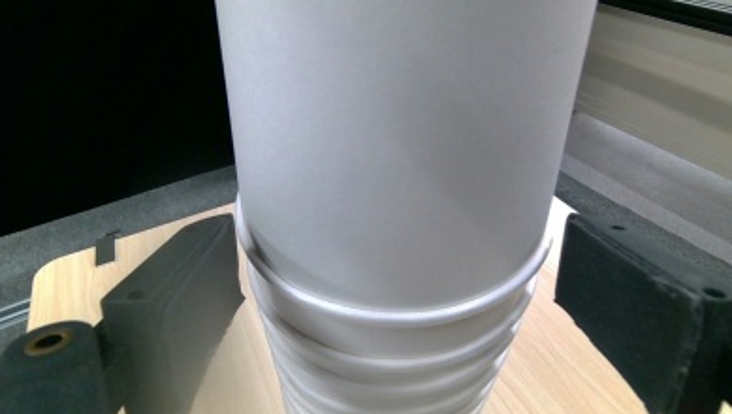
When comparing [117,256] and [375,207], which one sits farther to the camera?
[117,256]

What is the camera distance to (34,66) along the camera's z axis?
3.361 ft

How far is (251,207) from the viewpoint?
0.258 feet

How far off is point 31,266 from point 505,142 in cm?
171.7

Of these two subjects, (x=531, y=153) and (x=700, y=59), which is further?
(x=700, y=59)

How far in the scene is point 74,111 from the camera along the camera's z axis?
1132mm

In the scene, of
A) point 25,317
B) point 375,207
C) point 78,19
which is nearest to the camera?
point 375,207

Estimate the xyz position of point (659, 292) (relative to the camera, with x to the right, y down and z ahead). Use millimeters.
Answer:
(50, 15, 70)

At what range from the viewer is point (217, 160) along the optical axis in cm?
142.2

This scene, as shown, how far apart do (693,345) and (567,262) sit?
3.1cm

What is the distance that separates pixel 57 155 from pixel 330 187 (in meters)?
1.450

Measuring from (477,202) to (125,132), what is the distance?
140.5 centimetres

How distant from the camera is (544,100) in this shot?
0.063 metres

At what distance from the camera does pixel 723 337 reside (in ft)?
0.212

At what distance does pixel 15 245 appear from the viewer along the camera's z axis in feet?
4.596

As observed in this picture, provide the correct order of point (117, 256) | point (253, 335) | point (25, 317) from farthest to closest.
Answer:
point (25, 317)
point (117, 256)
point (253, 335)

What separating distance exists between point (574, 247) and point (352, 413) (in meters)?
0.063

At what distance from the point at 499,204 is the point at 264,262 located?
4.7 centimetres

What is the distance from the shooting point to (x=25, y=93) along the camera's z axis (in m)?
1.051

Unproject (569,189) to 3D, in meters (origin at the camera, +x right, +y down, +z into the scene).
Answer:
(0.815, -0.072, 1.645)

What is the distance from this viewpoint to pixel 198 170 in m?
1.421

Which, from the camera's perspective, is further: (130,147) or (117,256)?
(130,147)

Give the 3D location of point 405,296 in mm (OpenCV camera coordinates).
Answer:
(7, 16, 74)
